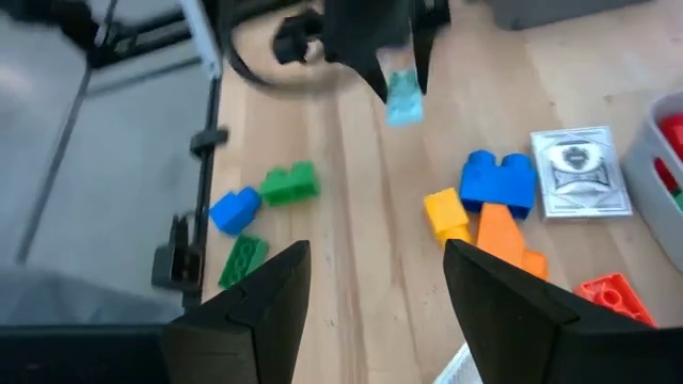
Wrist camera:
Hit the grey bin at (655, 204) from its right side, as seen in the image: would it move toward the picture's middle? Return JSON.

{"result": "yes"}

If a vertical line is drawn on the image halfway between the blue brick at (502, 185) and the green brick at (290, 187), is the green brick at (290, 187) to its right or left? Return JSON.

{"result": "left"}

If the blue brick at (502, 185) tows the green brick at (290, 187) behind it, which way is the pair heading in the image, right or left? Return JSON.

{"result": "right"}

